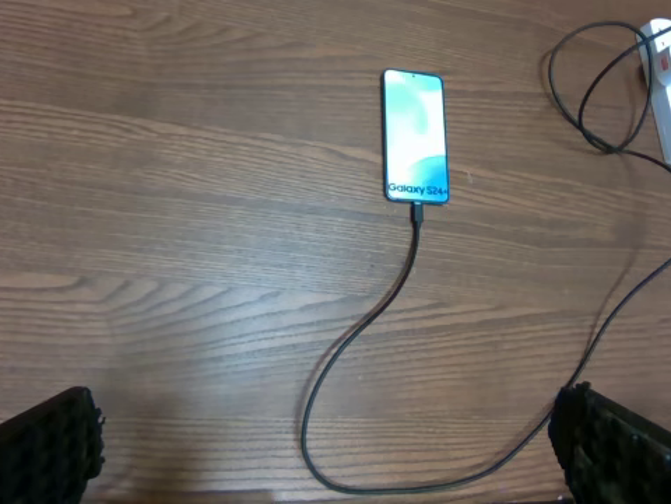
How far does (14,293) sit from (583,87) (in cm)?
70.2

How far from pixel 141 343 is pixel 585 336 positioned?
48.8 cm

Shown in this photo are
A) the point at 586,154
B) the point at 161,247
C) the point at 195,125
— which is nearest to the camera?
the point at 161,247

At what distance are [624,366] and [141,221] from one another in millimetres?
566

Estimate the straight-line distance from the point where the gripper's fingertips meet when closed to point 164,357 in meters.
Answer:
0.35

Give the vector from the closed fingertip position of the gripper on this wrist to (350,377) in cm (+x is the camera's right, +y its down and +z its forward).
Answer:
(1.9, 9.1, 35.9)

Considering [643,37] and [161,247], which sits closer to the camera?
[161,247]

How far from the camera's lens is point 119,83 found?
442mm

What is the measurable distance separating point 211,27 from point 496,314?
1.450ft

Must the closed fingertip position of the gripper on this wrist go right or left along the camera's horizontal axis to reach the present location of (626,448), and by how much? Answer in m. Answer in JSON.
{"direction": "right", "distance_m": 0.053}

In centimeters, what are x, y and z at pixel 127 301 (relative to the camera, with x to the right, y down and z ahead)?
(-19.1, 4.5, 40.8)

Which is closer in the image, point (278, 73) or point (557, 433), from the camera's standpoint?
point (557, 433)

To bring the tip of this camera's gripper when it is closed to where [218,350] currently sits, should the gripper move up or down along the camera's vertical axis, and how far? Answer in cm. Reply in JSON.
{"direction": "down", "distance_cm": 5.9}

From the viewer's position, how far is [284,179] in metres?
0.47

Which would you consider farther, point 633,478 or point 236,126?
point 236,126

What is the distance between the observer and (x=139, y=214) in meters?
0.42

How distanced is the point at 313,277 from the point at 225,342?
107 mm

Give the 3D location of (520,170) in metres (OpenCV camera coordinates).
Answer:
(0.224, -0.099, 0.561)

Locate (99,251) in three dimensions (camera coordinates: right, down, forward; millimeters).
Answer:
(-217, -1, 409)

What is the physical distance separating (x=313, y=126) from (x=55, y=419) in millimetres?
448

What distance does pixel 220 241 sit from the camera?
442mm

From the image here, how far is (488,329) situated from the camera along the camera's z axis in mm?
507

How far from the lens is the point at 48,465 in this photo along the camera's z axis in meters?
0.08

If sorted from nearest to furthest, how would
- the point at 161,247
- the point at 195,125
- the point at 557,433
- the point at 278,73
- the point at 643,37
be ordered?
1. the point at 557,433
2. the point at 161,247
3. the point at 195,125
4. the point at 278,73
5. the point at 643,37

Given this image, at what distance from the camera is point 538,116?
1.918ft

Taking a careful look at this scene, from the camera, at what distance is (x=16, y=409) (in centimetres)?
36.8

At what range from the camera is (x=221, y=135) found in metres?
0.46
